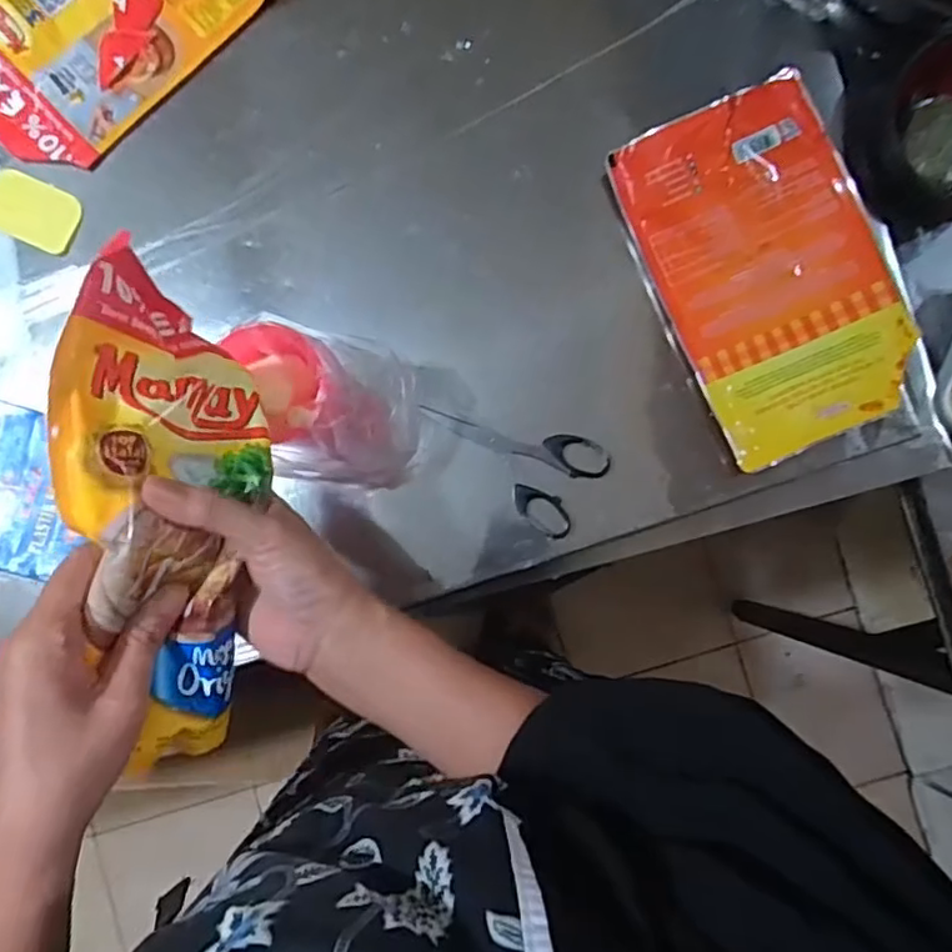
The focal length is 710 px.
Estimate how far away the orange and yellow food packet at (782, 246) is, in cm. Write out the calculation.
Endpoints: (697, 110), (844, 433)
Real size ≈ 25.5 cm
Size in pixels = √((844 − 697)² + (433 − 110)²) = 355 px
Distance from the camera = focal length × real size / size in pixels = 710 × 25.5 / 355 = 51.0 cm
